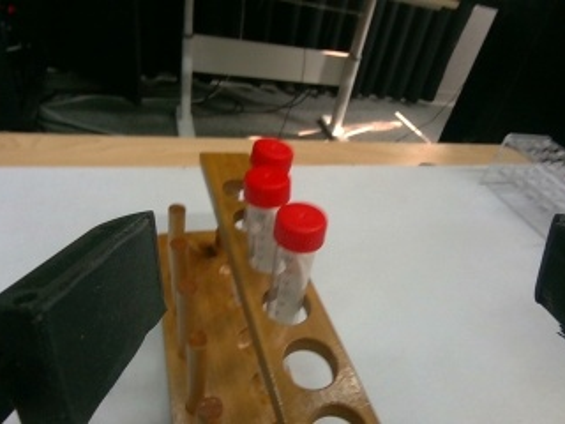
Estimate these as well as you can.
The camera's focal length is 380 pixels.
Prompt: How far does the point at (279, 393) lie from the point of view of this shot?
Response: Approx. 0.142 m.

Prompt: is the point at (405, 294) nearer to camera compared to the point at (475, 85)
Response: Yes.

Prompt: Tell me the depth offset from the point at (422, 333) to the point at (396, 75).
Response: Approx. 2.130 m.

Prompt: Depth of the point at (465, 205) from the viewer?
Response: Approx. 0.444 m.

Prompt: How much distance separates the camera from the point at (129, 68)?
Response: Approx. 1.503 m.

